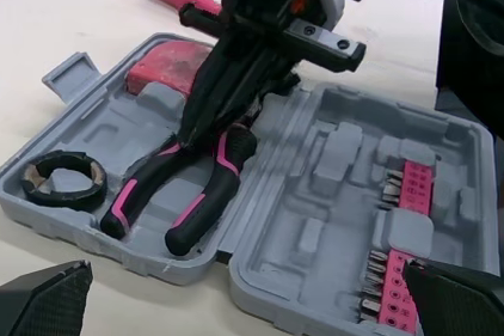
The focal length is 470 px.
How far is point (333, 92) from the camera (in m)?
0.321
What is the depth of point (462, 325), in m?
0.080
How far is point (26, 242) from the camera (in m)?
0.237
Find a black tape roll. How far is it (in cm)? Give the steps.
Location: (85, 200)
Endpoints: (23, 174), (106, 184)
Span in pixels = sqrt((106 - 23)**2 + (184 - 174)**2) = 84 px
Real span ~ 4.4 cm
Distance from the camera = focal length * real span / span in pixels = 470 * 4.4 / 84 = 24.6 cm
